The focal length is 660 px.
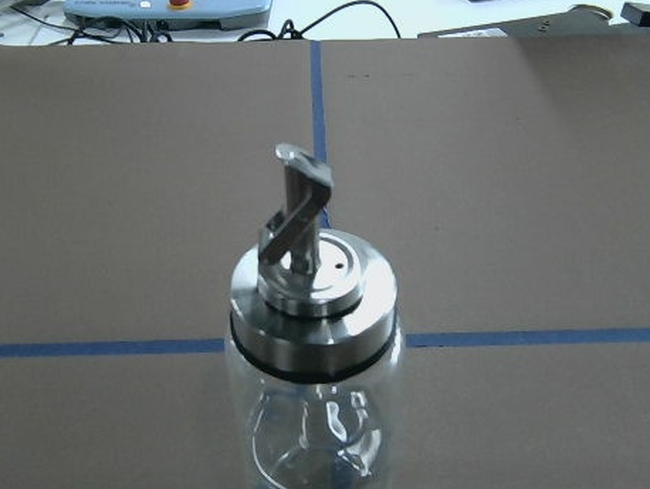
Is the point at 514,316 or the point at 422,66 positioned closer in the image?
the point at 514,316

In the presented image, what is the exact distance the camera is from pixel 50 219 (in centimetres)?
47.1

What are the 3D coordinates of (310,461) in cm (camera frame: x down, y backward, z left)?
(7.0, -21.3, 0.5)

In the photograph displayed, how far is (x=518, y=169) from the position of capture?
1.718 ft

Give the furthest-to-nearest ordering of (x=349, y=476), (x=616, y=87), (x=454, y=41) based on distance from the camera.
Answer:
1. (x=454, y=41)
2. (x=616, y=87)
3. (x=349, y=476)

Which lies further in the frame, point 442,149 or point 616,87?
point 616,87

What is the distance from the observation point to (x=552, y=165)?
52.9 cm

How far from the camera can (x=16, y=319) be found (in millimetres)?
402

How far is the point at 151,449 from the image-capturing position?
13.30 inches

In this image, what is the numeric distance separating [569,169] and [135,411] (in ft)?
1.22

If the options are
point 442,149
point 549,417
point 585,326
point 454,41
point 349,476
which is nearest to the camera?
point 349,476

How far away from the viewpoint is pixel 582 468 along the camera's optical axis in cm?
33.6

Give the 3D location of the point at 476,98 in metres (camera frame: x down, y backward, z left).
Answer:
(-0.132, -0.602, -0.137)

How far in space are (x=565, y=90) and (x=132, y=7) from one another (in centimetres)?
60.2

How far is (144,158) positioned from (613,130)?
0.39 meters

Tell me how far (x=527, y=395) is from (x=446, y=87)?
0.34 m

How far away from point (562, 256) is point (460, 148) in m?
0.14

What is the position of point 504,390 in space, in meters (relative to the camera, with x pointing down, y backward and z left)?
(0.081, -0.370, -0.100)

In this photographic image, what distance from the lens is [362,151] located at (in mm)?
540

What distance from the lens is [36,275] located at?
0.43 meters

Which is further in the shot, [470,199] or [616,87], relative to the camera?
[616,87]

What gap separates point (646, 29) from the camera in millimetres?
857

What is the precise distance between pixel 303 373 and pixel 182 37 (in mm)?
806
